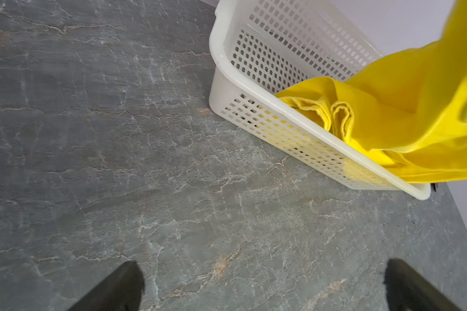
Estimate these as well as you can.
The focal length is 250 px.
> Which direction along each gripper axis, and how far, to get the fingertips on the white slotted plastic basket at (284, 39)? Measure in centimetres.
right 5.1 / up 3.6 / forward 40.6
